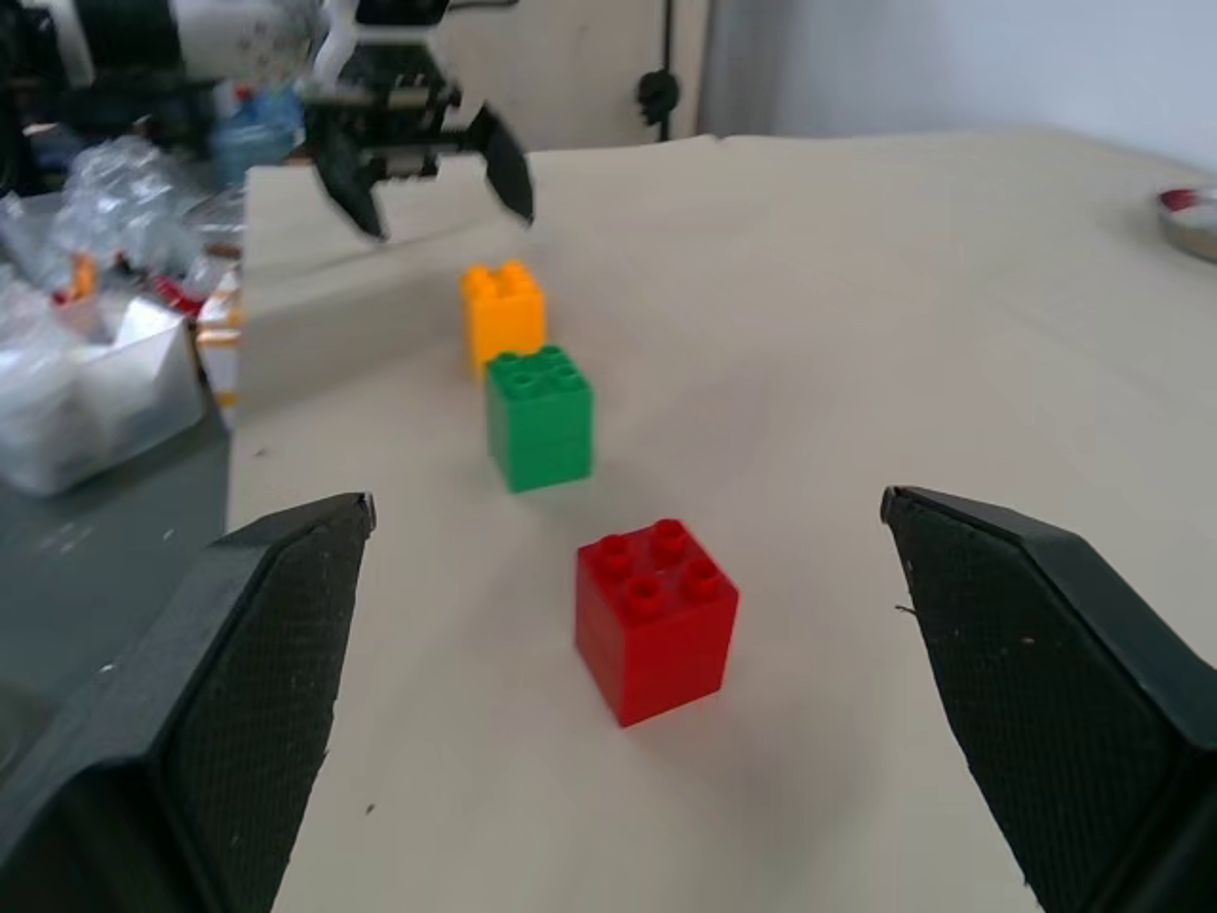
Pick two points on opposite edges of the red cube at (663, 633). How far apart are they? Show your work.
True span ≈ 4.9 cm
Opposite edges: (623, 533), (690, 701)
Span in pixels = √((690 − 623)² + (701 − 533)²) = 181 px
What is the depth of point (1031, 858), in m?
0.071
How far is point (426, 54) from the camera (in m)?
0.339
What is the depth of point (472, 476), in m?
0.284
